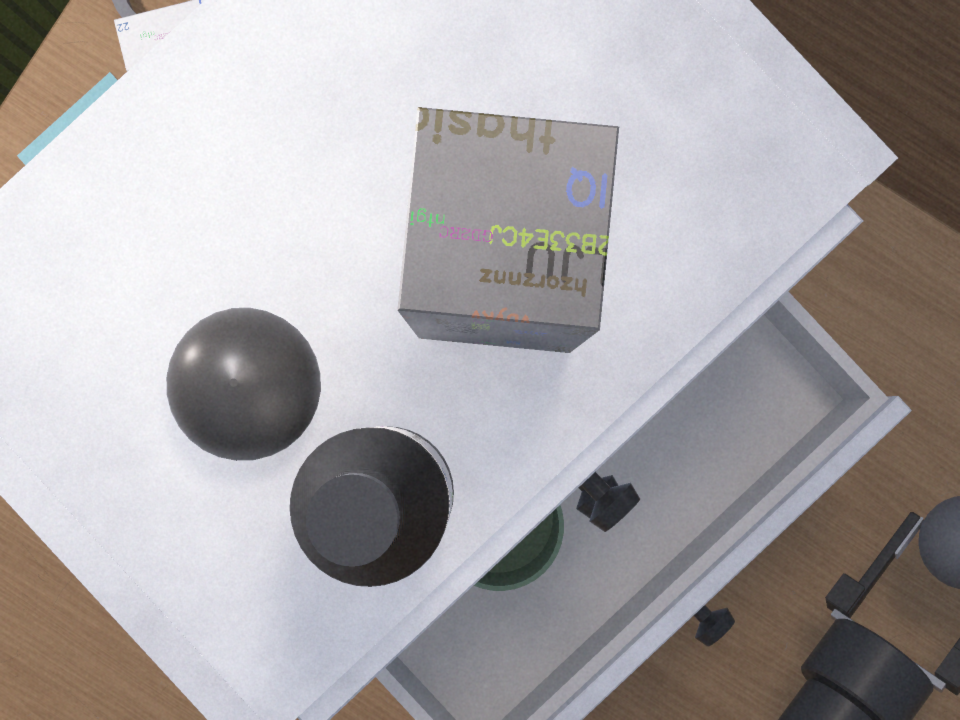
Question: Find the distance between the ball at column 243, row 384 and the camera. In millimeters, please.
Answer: 771

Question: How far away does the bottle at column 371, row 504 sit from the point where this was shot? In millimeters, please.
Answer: 605

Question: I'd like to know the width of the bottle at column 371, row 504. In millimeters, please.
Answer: 59

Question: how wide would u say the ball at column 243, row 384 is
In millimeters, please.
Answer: 65

